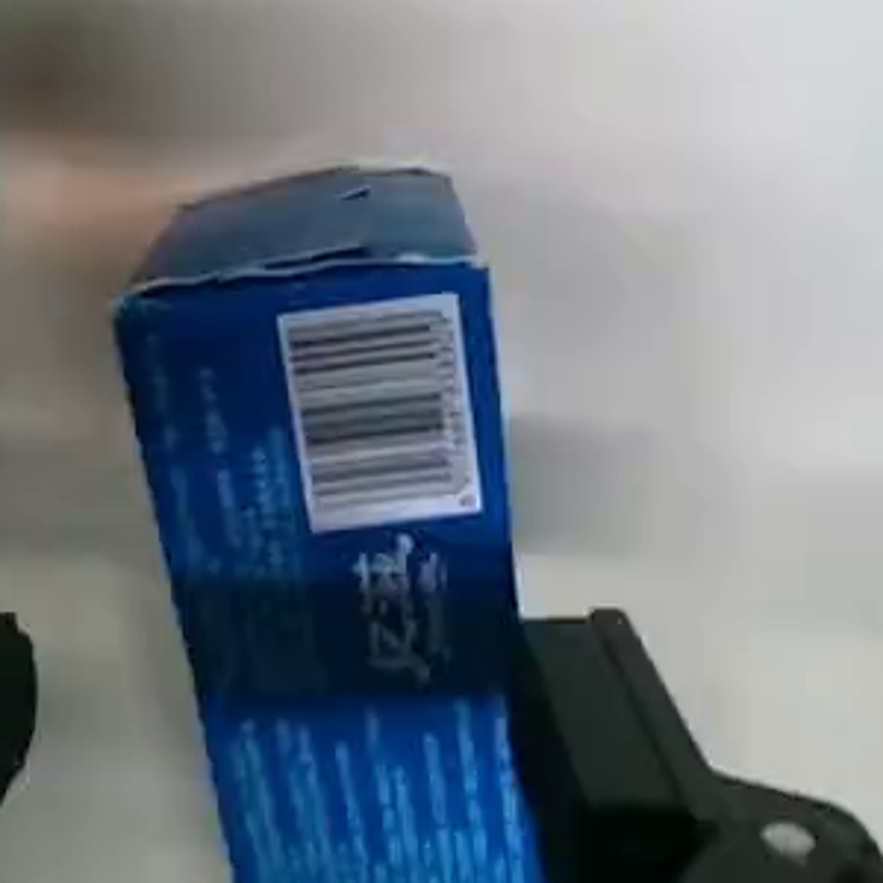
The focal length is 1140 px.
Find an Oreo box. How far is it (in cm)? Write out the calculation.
Pixel: (307, 316)
Edge pixels: (174, 600), (510, 564)
Span in the image = √((510 - 174)² + (600 - 564)²) = 338 px
True span ≈ 5.1 cm
Distance from the camera = focal length × true span / span in the image = 1140 × 5.1 / 338 = 17.2 cm
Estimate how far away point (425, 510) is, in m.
0.166
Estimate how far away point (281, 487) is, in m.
0.166
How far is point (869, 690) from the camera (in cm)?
24.0
